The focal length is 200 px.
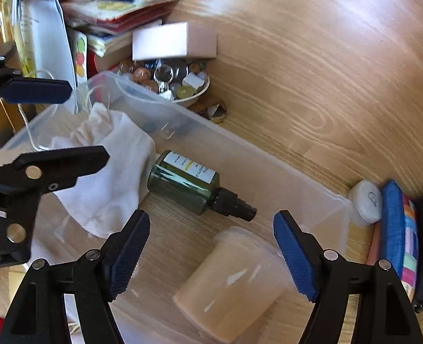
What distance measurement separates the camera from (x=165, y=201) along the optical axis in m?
0.192

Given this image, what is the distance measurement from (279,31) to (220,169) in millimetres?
161

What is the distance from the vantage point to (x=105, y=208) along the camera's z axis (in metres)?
0.142

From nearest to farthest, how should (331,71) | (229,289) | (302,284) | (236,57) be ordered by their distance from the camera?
1. (302,284)
2. (229,289)
3. (331,71)
4. (236,57)

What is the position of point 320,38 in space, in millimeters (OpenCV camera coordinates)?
(114, -137, 157)

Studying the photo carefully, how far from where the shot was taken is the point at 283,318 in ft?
0.493

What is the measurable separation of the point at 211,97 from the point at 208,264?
21.5 cm

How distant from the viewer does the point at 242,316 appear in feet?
0.337

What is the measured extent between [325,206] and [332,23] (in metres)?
0.181

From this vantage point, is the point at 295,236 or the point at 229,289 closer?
the point at 295,236

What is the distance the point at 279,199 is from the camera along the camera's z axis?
0.174 meters

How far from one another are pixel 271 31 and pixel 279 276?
228 millimetres

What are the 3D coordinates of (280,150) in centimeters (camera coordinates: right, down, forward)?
(9.5, -2.9, 26.9)

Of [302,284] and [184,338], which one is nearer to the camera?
[302,284]

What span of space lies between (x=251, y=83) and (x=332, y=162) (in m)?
0.158

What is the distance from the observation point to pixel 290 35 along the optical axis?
0.562 ft

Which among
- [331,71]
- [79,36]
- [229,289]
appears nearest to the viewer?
[229,289]

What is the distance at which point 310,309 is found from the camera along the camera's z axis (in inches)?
6.25

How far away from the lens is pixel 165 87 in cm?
19.6

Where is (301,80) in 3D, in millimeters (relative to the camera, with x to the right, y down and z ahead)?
(105, -104, 203)

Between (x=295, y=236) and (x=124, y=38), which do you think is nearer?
(x=295, y=236)

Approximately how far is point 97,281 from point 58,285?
0.070 ft

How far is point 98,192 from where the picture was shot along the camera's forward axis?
0.137 m
